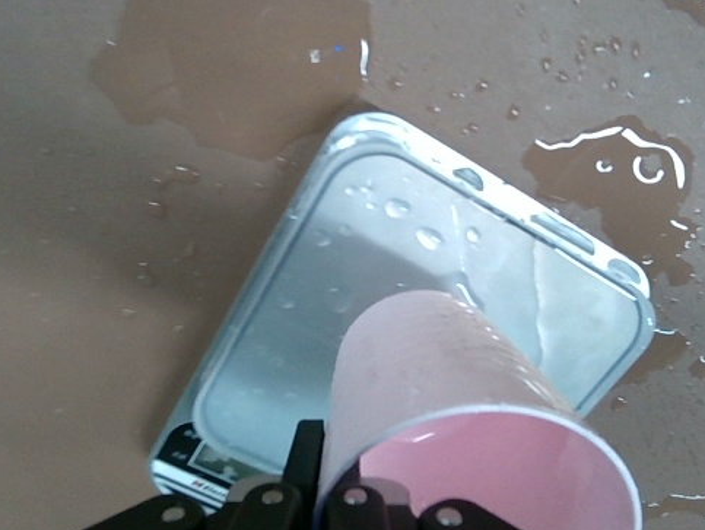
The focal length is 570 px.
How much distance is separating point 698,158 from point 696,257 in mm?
45

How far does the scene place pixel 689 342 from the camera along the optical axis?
26.0 centimetres

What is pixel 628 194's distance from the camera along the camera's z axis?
9.17 inches

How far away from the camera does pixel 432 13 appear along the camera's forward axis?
206 mm

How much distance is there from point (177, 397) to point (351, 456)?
0.557ft

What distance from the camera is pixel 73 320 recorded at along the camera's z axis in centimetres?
25.5

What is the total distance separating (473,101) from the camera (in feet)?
0.716

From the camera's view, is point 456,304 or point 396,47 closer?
point 456,304

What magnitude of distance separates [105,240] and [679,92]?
0.789ft

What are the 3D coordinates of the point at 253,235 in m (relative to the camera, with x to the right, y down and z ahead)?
(-0.042, -0.012, 0.240)

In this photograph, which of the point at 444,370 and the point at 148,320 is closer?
the point at 444,370

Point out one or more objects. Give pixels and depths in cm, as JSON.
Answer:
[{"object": "silver scale", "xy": [332, 285], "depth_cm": 20.5}]

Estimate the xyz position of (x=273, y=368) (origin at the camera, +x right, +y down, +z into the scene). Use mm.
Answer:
(-30, 40, 220)

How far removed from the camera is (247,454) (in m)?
0.237

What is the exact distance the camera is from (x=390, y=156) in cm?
18.9

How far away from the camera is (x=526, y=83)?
0.216m

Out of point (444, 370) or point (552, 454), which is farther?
point (552, 454)

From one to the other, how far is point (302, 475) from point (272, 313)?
8.8 centimetres
